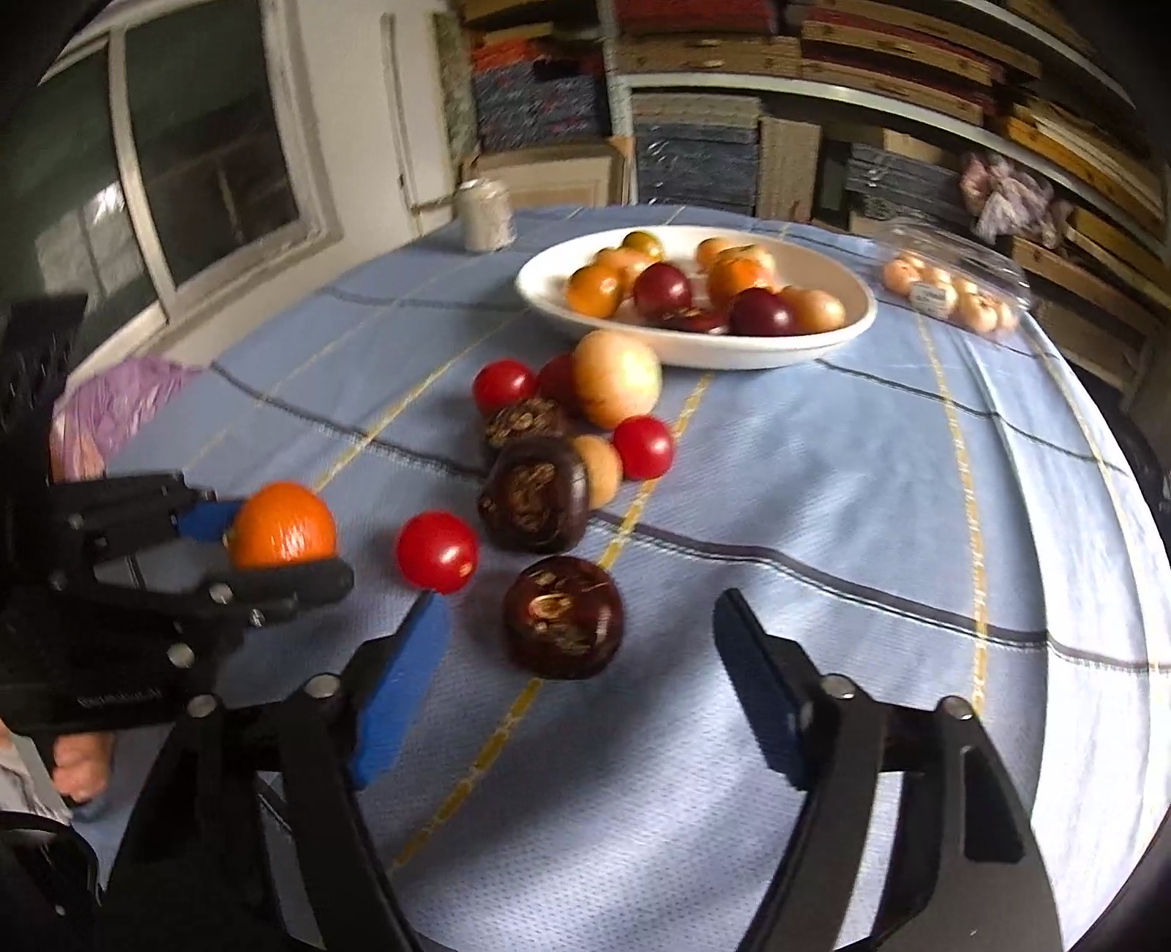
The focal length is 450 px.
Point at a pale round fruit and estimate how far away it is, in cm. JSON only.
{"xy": [615, 368], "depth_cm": 19.2}
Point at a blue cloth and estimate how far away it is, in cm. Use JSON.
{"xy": [615, 811], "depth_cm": 10.2}
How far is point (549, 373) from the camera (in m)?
0.217
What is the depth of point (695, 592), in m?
0.152
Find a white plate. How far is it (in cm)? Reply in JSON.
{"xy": [542, 275], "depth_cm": 32.1}
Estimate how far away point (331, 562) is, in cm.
13.1
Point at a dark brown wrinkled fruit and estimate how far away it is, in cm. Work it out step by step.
Pixel: (563, 606)
Opposite edges: (503, 617), (623, 617)
Apparent size = 623 - 503 = 120 px
True size ≈ 3.6 cm
Distance from the camera = focal length × true size / apparent size = 450 × 3.6 / 120 = 13.5 cm
